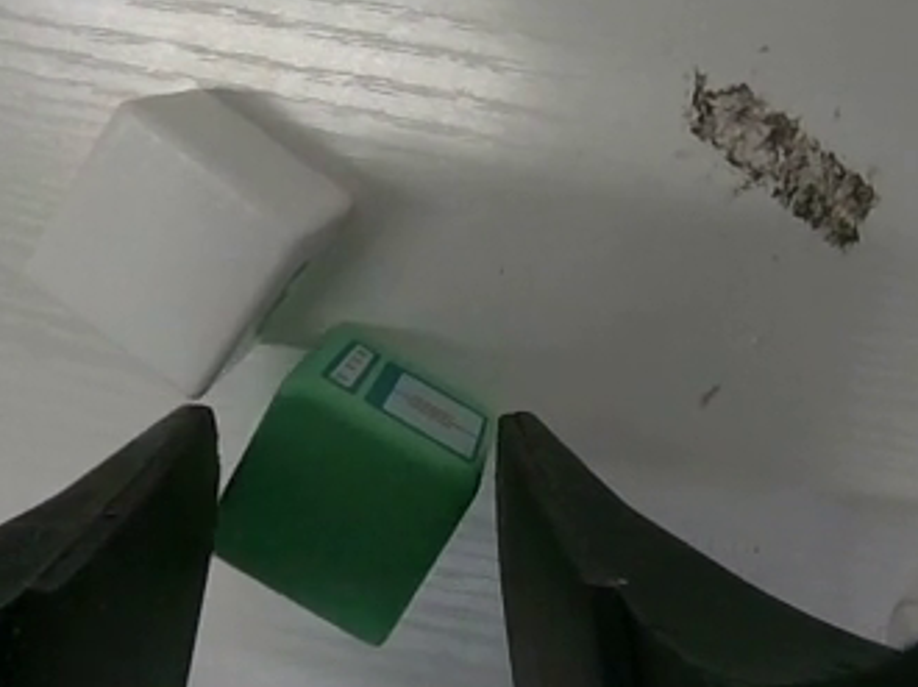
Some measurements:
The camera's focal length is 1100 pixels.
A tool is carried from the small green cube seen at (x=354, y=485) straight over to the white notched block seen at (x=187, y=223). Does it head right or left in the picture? left
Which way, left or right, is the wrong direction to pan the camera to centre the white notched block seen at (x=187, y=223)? right
